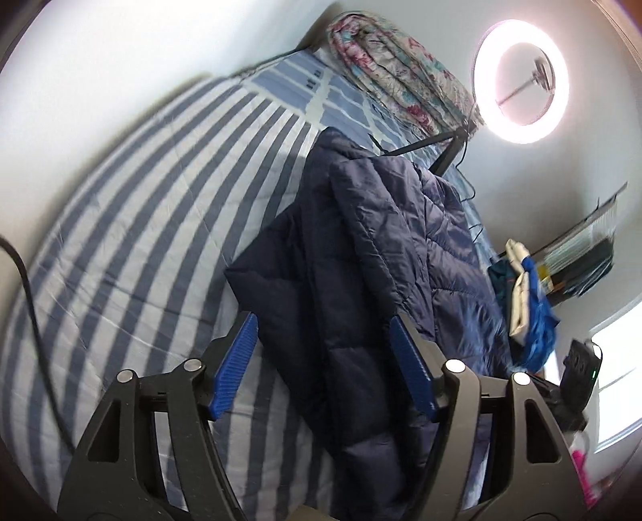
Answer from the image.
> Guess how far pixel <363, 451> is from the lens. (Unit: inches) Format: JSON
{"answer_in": 4.4}
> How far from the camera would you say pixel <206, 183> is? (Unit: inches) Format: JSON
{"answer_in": 6.8}
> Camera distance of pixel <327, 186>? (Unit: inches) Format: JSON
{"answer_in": 7.4}
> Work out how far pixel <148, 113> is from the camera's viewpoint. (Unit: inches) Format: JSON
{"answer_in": 6.3}
